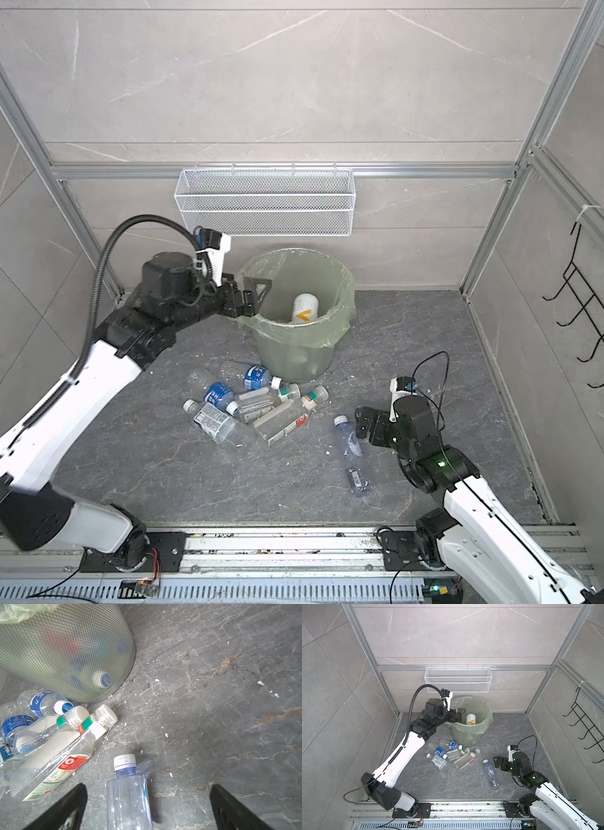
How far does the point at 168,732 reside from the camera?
0.210m

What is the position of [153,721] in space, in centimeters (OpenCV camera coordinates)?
(0.4, 0.7, 22.7)

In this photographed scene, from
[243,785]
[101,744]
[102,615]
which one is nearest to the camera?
[243,785]

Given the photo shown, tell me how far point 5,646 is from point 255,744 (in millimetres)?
329

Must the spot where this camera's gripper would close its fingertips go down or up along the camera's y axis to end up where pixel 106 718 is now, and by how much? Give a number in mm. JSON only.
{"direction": "up", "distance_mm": 47}

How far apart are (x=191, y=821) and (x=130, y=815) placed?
8.0 cm

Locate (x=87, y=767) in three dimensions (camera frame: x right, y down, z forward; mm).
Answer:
(-126, 93, 249)

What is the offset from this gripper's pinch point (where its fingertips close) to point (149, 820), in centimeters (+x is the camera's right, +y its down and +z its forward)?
(0.1, 6.7, 5.9)

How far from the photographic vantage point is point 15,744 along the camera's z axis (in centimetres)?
28.2

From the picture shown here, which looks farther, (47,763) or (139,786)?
(47,763)

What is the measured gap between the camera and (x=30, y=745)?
0.259 m

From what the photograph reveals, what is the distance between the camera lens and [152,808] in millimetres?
185

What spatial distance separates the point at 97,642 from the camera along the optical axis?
0.674ft

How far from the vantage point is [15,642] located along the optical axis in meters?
0.149

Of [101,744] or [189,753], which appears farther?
[101,744]

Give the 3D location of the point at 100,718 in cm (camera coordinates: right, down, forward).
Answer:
(-8.8, 0.2, 21.8)

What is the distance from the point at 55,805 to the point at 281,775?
216 millimetres

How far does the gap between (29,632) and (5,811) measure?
0.402m

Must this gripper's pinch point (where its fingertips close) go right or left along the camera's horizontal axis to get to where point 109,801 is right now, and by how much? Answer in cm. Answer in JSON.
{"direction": "left", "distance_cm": 5.0}

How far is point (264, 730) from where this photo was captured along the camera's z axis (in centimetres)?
16.5

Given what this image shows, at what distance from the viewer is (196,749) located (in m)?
0.187

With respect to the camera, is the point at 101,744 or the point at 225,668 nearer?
the point at 225,668

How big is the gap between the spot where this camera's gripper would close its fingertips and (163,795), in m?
0.109

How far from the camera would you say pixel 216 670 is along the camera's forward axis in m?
0.212

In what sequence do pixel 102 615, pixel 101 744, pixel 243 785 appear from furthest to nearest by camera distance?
pixel 101 744
pixel 102 615
pixel 243 785

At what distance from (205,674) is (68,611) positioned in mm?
214

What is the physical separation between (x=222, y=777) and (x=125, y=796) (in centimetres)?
12.6
